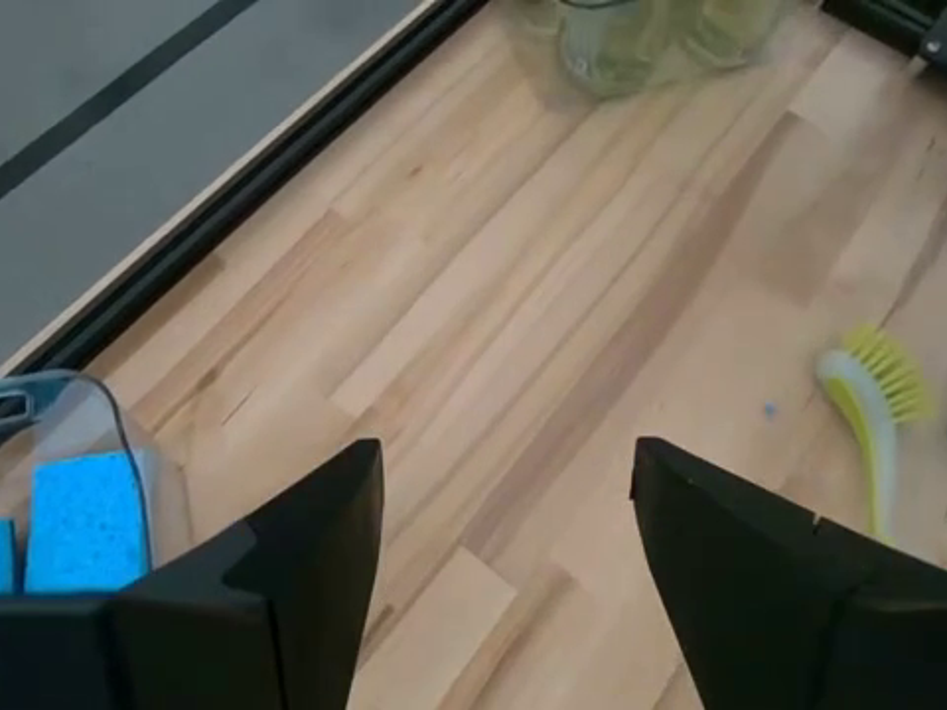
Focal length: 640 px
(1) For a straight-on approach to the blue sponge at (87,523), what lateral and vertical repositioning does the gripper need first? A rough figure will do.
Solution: 8 in left; 6 in down.
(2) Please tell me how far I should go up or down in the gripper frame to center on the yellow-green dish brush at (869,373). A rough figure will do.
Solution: 3 in down.
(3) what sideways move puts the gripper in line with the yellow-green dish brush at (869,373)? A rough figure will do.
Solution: 9 in right.
